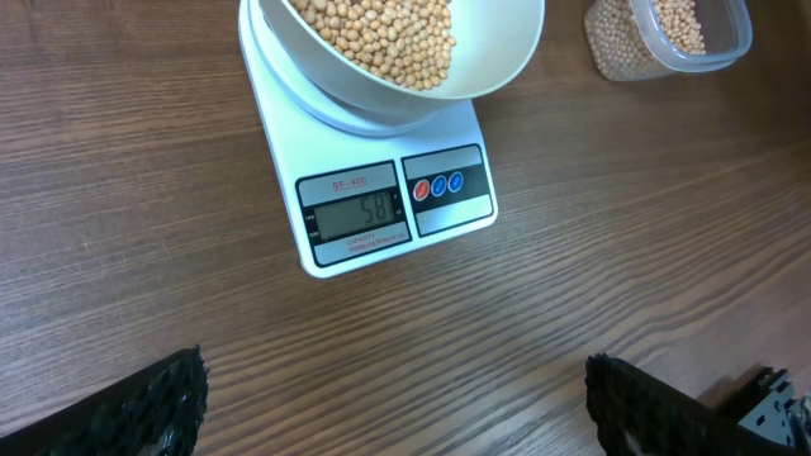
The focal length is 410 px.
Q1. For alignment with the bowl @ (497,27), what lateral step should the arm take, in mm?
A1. It comes to 58 mm to the right.

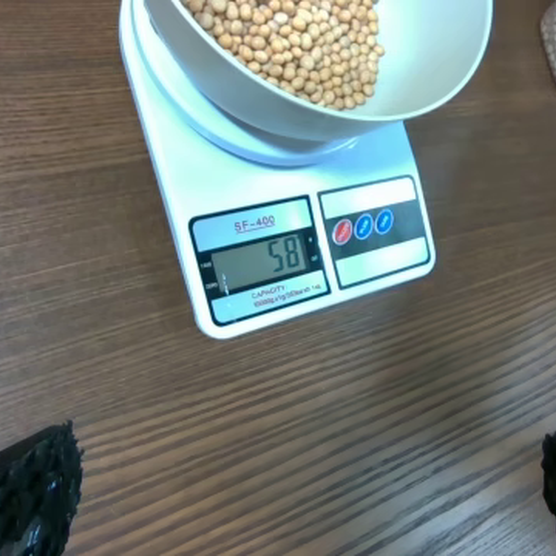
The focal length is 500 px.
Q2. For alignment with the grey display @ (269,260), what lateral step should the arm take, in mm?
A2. It comes to 28 mm to the left.

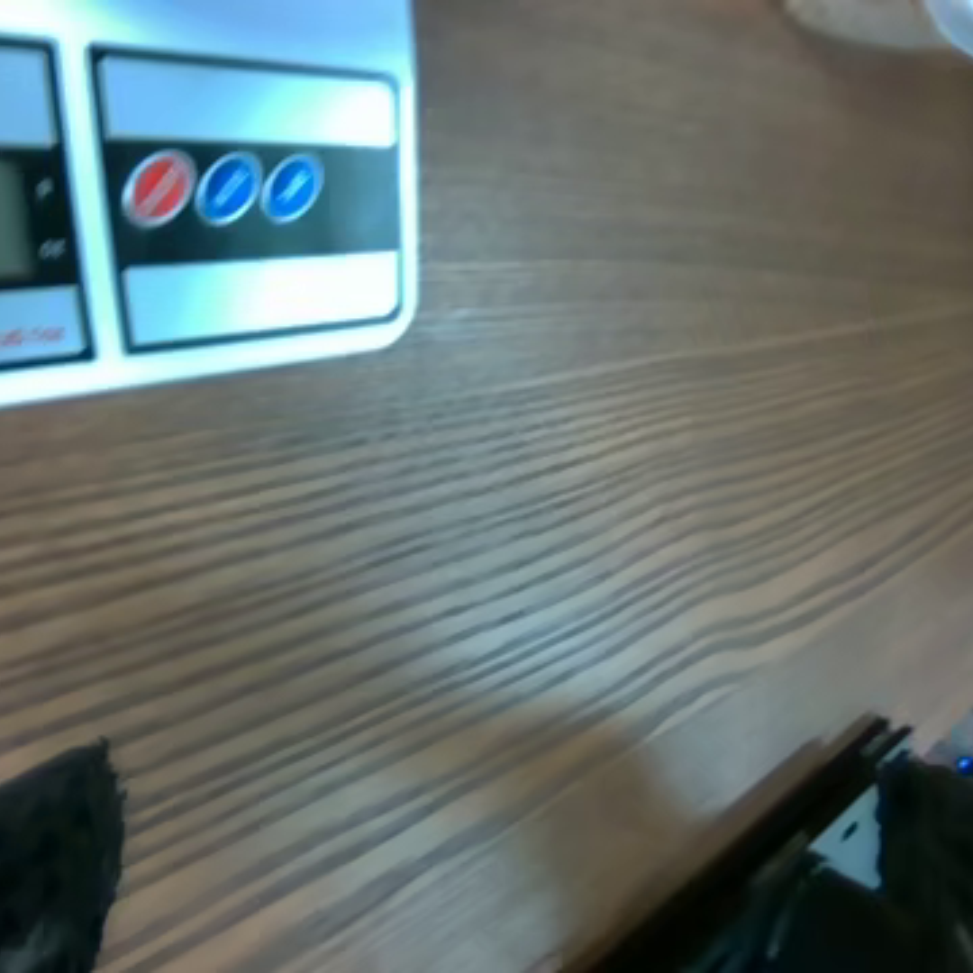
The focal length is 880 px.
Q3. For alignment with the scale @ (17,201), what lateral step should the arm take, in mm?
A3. It comes to 87 mm to the left.

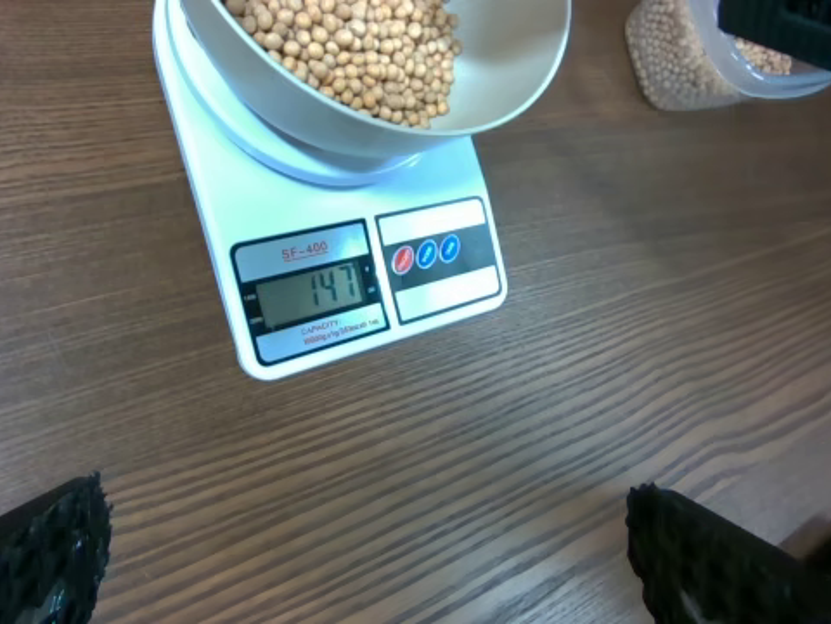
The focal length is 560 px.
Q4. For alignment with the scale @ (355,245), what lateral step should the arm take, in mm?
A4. It comes to 13 mm to the left.

